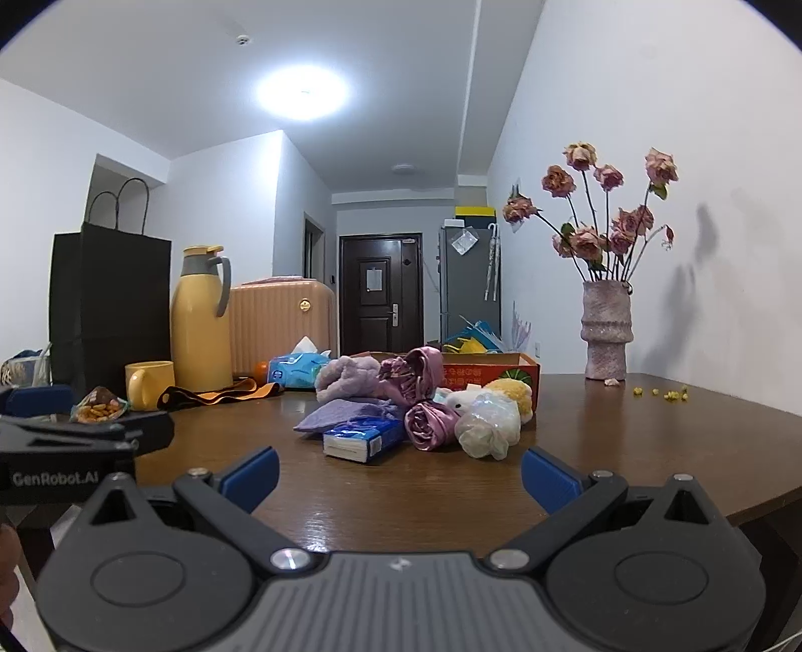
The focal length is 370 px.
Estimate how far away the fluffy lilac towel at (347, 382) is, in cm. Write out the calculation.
True size ≈ 5.0 cm
Edges: (345, 356), (349, 397)
Size in the image = √((349 - 345)² + (397 - 356)²) = 41 px
Depth = focal length × true size / size in the image = 370 × 5.0 / 41 = 45.1 cm
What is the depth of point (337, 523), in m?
0.235
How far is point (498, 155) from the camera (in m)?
2.915
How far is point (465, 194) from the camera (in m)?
3.860
